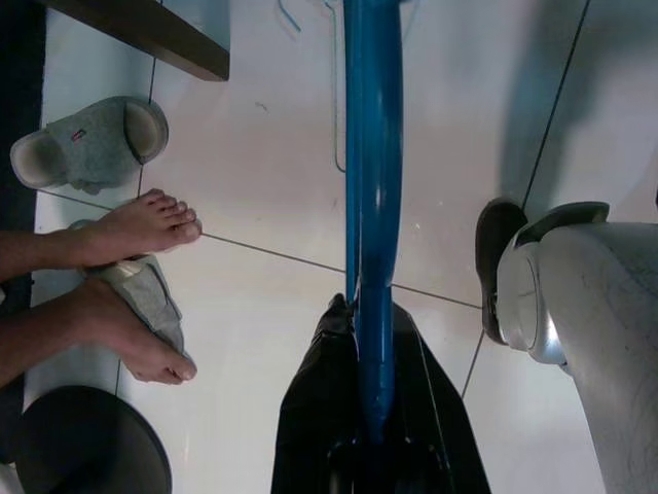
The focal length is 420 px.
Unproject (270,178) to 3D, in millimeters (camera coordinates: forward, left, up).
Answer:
(613, 88, 100)

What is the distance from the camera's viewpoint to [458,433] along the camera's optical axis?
6.2 cm

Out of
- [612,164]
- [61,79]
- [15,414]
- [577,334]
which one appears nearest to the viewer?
[577,334]

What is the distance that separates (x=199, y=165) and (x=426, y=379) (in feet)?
2.035

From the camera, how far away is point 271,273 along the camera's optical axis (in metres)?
0.642

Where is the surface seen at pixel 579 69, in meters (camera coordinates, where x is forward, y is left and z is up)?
(0.512, -0.309, 0.221)

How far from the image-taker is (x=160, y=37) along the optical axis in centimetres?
44.1

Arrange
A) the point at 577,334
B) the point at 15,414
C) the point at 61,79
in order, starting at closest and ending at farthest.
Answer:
1. the point at 577,334
2. the point at 61,79
3. the point at 15,414

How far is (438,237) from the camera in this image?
22.91 inches

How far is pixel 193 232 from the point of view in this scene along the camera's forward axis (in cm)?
64.6

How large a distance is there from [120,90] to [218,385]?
0.496m

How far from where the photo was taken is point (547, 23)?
509 mm

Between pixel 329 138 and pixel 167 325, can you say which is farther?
pixel 167 325

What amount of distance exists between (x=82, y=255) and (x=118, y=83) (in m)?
0.267

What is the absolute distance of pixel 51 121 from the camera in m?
0.664

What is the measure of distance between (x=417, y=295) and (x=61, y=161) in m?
0.577

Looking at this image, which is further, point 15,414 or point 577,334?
point 15,414

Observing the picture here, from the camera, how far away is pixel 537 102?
0.528 meters

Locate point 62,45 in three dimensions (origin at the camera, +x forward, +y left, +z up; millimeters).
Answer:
(641, 416, 312)

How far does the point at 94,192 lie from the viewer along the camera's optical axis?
667 mm

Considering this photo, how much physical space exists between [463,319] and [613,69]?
36.9 cm

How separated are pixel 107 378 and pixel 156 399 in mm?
104
